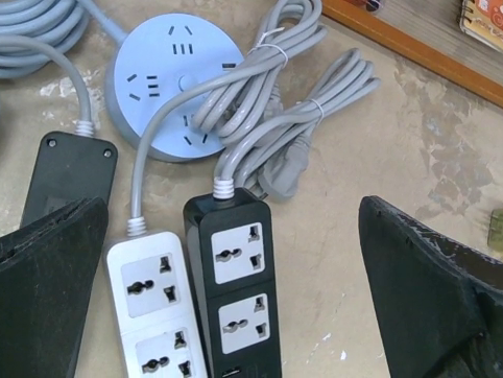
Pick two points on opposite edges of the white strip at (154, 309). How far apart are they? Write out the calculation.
Real size ≈ 4.8 cm
Edges: (116, 317), (192, 302)
Size in pixels = √((192 - 116)² + (317 - 302)²) = 77 px
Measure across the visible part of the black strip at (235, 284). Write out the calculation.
Real size ≈ 5.2 cm
Edges: (193, 288), (275, 281)
Size in pixels = √((275 - 193)² + (288 - 281)²) = 82 px
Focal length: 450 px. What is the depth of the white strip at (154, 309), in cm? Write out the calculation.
Distance from the camera = focal length × real size / size in pixels = 450 × 4.8 / 77 = 28.1 cm
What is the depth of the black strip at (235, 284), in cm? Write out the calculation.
Distance from the camera = focal length × real size / size in pixels = 450 × 5.2 / 82 = 28.5 cm
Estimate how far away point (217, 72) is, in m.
0.341
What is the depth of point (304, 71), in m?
0.409
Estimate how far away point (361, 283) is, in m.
0.387
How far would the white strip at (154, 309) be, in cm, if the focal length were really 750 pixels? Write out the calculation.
Distance from the camera = focal length × real size / size in pixels = 750 × 4.8 / 77 = 46.8 cm
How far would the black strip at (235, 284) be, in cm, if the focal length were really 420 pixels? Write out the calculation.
Distance from the camera = focal length × real size / size in pixels = 420 × 5.2 / 82 = 26.6 cm
